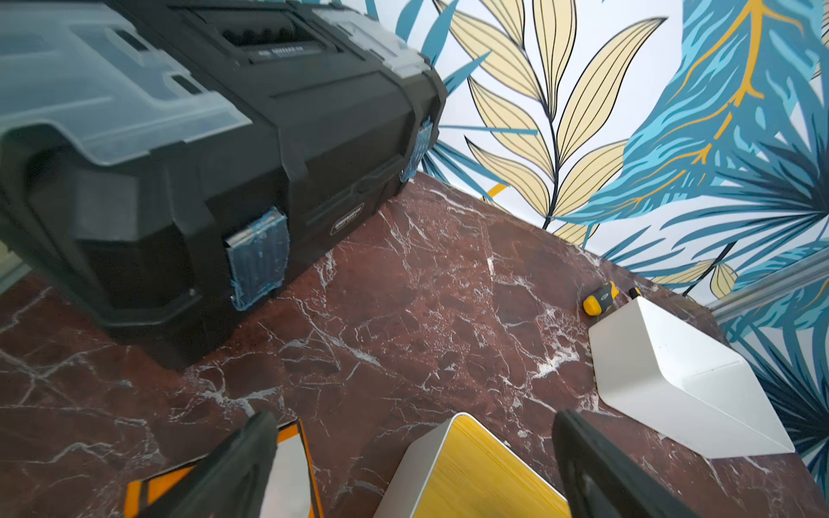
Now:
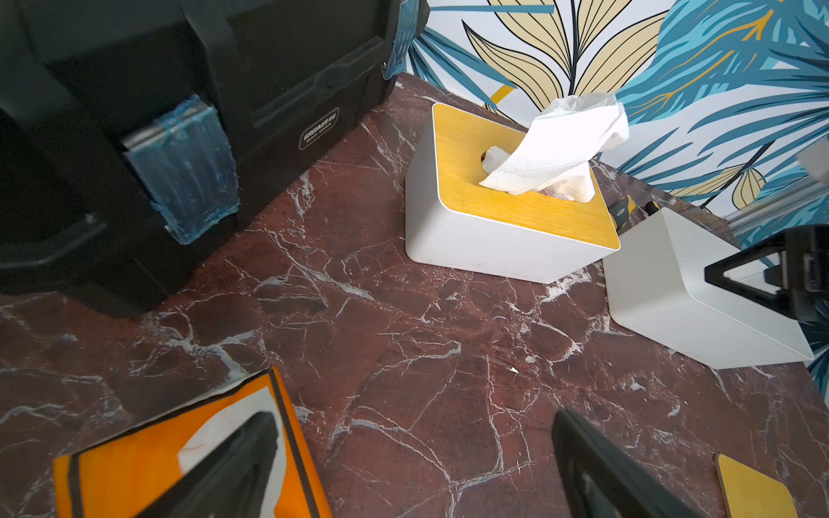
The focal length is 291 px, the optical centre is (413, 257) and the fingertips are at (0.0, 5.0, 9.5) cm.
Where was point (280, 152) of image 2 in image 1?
[316, 238]
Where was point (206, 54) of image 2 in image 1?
[289, 185]
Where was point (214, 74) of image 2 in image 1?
[290, 196]
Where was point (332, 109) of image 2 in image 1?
[359, 204]
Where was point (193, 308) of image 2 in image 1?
[227, 364]
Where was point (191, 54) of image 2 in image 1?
[278, 183]
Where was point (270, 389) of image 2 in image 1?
[299, 438]
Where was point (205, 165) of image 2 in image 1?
[270, 254]
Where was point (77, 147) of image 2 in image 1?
[205, 247]
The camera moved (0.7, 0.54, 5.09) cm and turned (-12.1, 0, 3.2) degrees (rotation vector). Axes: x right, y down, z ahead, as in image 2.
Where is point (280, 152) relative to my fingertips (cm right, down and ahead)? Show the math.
In image 1: (316, 238)
Lens distortion: small
Without the rotation = (316, 238) rotated by (12.1, 0, -3.2) degrees = (310, 180)
Disparity in x = 310 − 280 = 30 px
Pixels from centre = 310 − 413 = -103 px
Depth = (focal length × move right − pixels from centre × move ahead) ÷ disparity = (291 × 0.7 − (-103) × 5.09) ÷ 30 = (203.7 − (-524.27)) ÷ 30 = 727.97 ÷ 30 = 24.3 cm
Right of the camera ≈ -11.2 cm
Down from the camera ≈ -8.3 cm
From the fingertips = (right, down, depth) − fingertips = (-11.2, -8.3, 24.3) − (0.0, 5.0, 9.5) = (-11.2, -13.3, 14.8) cm
Is that point where the fingertips would close? no
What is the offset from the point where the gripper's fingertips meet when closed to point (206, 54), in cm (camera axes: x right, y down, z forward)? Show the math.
In image 1: (289, 185)
Lens distortion: small
Without the rotation = (289, 185) rotated by (12.1, 0, -3.2) degrees = (274, 123)
Disparity in y = 123 − 54 = 69 px
Pixels from centre = 123 − 257 = -134 px
Depth = (focal length × move down − pixels from centre × move ahead) ÷ disparity = (291 × 0.54 − (-134) × 5.09) ÷ 69 = (157.14 − (-682.06)) ÷ 69 = 839.2 ÷ 69 = 12.2 cm
Right of the camera ≈ -8.7 cm
Down from the camera ≈ -8.0 cm
From the fingertips = (right, down, depth) − fingertips = (-8.7, -8.0, 12.2) − (0.0, 5.0, 9.5) = (-8.7, -13.0, 2.7) cm
Is that point where the fingertips would close? no
